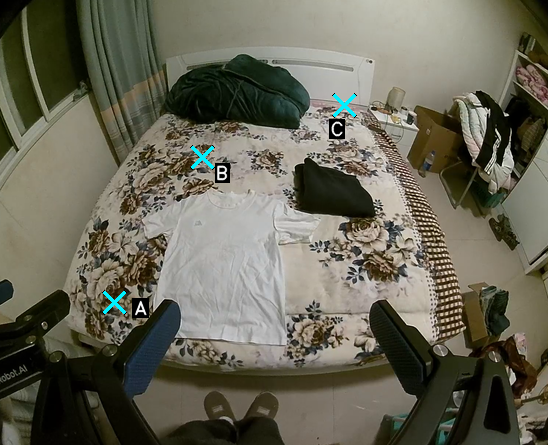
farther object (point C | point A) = point C
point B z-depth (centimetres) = 109.5
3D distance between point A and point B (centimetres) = 80.1
